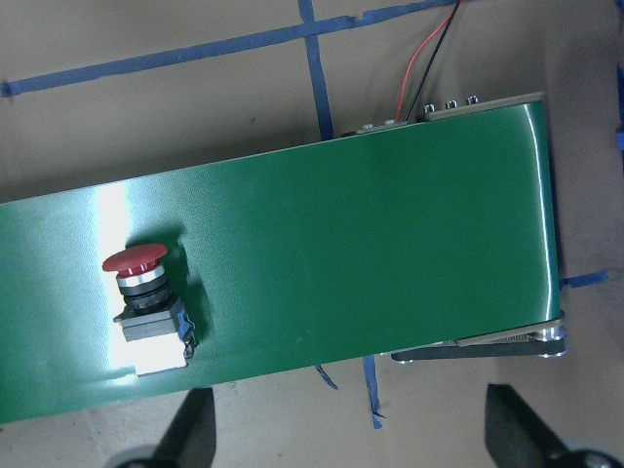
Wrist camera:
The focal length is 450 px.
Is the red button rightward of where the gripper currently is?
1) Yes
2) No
2

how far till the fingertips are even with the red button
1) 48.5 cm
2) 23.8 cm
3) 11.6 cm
3

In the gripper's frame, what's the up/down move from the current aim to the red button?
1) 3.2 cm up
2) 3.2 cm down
1

